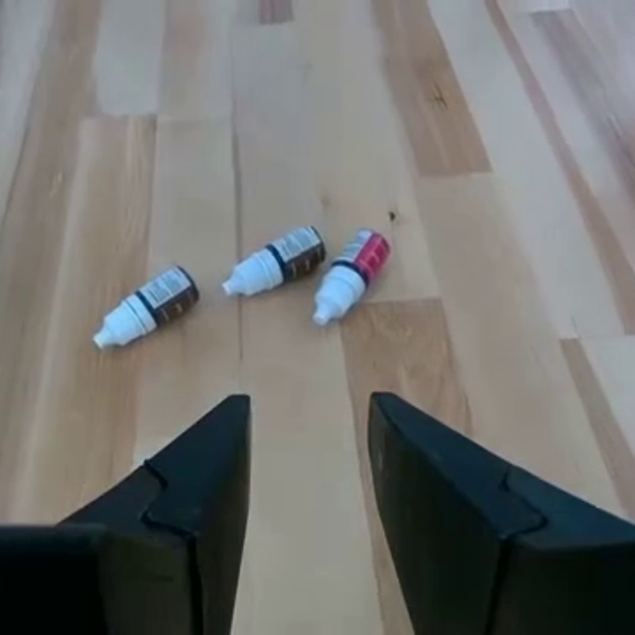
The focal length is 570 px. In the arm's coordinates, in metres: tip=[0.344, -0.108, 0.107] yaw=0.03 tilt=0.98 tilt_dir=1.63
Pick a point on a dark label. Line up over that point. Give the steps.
Dark label: pixel (170, 293)
Spot straight below the gripper: (304, 565)
Gap right in the picture ≈ -0.053 m
Gap up in the picture ≈ 0.106 m
Picture right, in the arm's axes = (cos(yaw), sin(yaw)) = (cos(0.03), sin(0.03)) = (1.000, 0.030)
Picture up, in the arm's axes = (-sin(yaw), cos(yaw)) = (-0.030, 1.000)
Move = gap right * picture right + gap up * picture up = -0.053 * (1.000, 0.030) + 0.106 * (-0.030, 1.000) = (-0.056, 0.104) m
New position = tip + move = (0.344, -0.108) + (-0.056, 0.104) = (0.288, -0.004) m
Distance to move = sqrt((-0.056)^2 + 0.104^2) = 0.118 m
Lined up already (within 0.02 m)? 0.118 >= 0.02, so no
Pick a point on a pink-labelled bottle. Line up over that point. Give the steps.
Pink-labelled bottle: pixel (360, 261)
Spot straight below the gripper: (304, 565)
Gap right in the picture ≈ 0.029 m
Gap up in the picture ≈ 0.117 m
Picture right, in the arm's axes = (cos(yaw), sin(yaw)) = (cos(0.03), sin(0.03)) = (1.000, 0.030)
Picture up, in the arm's axes = (-sin(yaw), cos(yaw)) = (-0.030, 1.000)
Move = gap right * picture right + gap up * picture up = 0.029 * (1.000, 0.030) + 0.117 * (-0.030, 1.000) = (0.025, 0.118) m
New position = tip + move = (0.344, -0.108) + (0.025, 0.118) = (0.369, 0.010) m
Distance to move = sqrt(0.025^2 + 0.118^2) = 0.121 m
Lined up already (within 0.02 m)? 0.121 >= 0.02, so no
